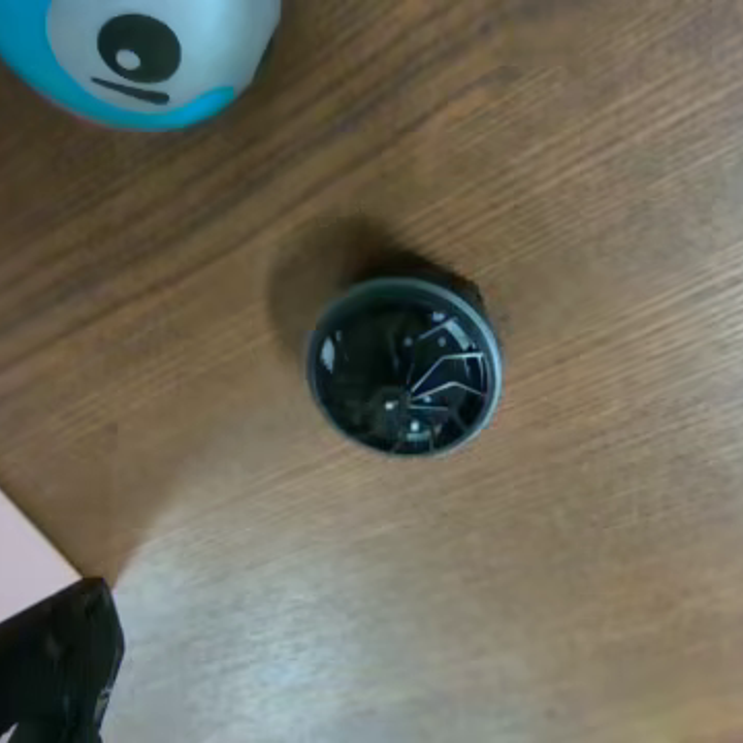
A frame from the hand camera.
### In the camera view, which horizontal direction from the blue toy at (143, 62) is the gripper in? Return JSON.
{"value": "right"}

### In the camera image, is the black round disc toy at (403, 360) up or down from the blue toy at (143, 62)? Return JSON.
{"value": "down"}

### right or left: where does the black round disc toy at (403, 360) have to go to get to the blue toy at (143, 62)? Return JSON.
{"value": "left"}

